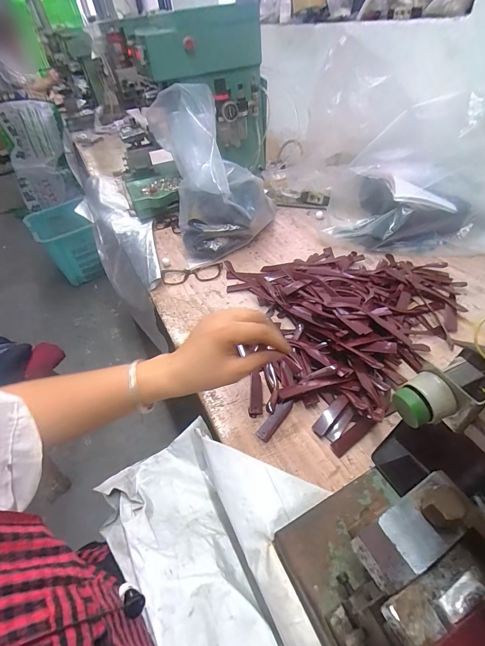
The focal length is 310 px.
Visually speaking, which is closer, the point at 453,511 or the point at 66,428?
the point at 453,511

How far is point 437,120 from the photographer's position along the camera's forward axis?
69.3cm

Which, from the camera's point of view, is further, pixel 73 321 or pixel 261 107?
pixel 73 321

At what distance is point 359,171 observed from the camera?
2.584 feet

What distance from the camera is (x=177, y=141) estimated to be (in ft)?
2.781

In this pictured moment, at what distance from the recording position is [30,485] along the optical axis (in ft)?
1.083

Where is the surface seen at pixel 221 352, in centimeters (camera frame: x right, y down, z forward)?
(-2.3, 3.2, 33.7)

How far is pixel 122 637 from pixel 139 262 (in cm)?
72.4

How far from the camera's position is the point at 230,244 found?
81.0 centimetres

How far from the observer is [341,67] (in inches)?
30.45

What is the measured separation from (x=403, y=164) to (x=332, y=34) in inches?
22.88

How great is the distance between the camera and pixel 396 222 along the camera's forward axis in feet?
2.384

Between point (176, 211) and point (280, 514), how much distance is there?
0.985m

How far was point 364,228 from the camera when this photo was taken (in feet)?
2.543

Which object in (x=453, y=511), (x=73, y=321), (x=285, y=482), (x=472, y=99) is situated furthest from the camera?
(x=73, y=321)

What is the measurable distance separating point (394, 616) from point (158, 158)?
5.312ft

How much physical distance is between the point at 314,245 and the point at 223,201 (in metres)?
0.265

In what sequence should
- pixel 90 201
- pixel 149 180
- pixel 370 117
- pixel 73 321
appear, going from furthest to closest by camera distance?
pixel 73 321 → pixel 90 201 → pixel 149 180 → pixel 370 117

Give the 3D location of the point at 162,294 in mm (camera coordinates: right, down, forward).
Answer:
(-188, -67, 733)

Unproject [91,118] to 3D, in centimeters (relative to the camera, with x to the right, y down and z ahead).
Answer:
(-102.2, -138.6, 212.1)

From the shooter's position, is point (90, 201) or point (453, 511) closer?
point (453, 511)

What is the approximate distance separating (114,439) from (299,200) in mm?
1341

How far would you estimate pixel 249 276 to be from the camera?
29.43 inches
